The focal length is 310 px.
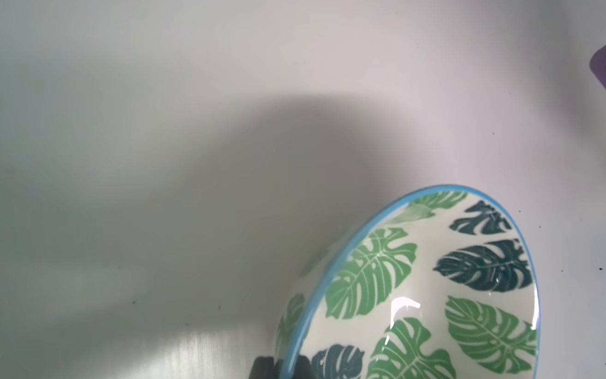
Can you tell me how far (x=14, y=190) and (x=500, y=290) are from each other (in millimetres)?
184

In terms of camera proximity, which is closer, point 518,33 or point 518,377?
point 518,377

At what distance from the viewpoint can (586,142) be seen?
10.66 inches

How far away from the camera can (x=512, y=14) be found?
0.208 meters

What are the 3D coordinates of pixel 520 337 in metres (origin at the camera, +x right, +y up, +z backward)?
(0.091, -0.058, -0.137)

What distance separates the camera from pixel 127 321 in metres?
0.107

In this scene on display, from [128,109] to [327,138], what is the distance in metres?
0.081

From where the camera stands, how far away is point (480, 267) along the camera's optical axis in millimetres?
140

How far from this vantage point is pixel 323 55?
0.447ft

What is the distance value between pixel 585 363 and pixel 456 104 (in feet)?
0.927

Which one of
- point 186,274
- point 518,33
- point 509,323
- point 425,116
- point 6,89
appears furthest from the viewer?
point 518,33

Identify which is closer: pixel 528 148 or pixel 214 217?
pixel 214 217

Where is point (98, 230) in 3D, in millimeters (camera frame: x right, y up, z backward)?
(-69, -13, -100)

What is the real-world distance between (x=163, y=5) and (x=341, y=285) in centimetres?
12.3

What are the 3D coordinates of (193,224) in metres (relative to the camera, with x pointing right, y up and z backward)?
(-0.042, -0.012, -0.115)

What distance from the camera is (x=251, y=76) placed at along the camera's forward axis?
121 mm

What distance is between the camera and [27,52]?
0.287ft

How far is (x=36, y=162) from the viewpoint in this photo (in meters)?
0.090

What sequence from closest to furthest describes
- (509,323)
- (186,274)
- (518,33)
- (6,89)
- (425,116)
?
(6,89), (186,274), (509,323), (425,116), (518,33)

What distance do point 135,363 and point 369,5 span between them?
172 mm

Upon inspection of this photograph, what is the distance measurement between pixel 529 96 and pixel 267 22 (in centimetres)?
19.4

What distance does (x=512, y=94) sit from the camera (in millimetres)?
213

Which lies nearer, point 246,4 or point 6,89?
point 6,89
